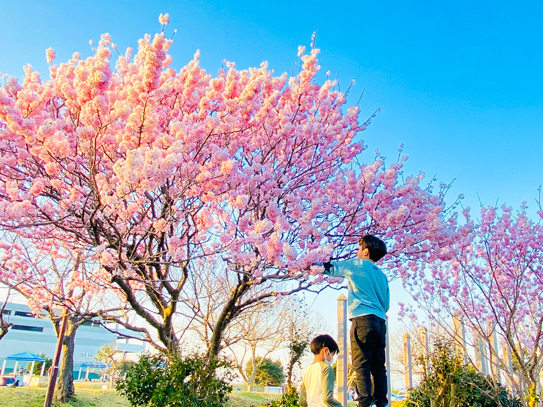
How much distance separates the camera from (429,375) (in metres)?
6.58

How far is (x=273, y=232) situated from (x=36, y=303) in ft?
17.2

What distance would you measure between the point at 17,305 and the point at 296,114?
128 feet

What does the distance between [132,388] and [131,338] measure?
120 cm

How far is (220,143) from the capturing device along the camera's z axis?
15.2 ft

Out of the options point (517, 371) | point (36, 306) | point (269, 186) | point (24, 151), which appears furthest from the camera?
point (36, 306)

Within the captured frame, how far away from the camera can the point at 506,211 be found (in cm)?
655

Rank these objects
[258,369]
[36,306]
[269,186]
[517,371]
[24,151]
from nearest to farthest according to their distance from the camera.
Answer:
[24,151] < [269,186] < [517,371] < [36,306] < [258,369]

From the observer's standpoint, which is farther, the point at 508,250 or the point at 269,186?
the point at 508,250

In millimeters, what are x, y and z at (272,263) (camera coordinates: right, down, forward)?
(9, 630, 4152)

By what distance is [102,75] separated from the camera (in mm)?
3280

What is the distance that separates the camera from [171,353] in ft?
17.1

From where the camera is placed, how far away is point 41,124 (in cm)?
364

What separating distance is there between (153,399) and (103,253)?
90.4 inches

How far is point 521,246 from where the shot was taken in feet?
19.7

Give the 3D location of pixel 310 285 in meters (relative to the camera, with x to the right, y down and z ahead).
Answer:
(0.52, 1.10, 5.34)

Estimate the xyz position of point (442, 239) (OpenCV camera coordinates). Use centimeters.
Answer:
(205, 43, 484)

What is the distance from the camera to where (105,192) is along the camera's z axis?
349cm

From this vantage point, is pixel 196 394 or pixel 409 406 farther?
pixel 409 406

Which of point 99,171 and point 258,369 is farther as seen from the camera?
point 258,369

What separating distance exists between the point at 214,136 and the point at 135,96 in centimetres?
98

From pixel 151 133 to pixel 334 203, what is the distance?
2.38 meters

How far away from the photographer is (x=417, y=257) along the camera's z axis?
518 cm
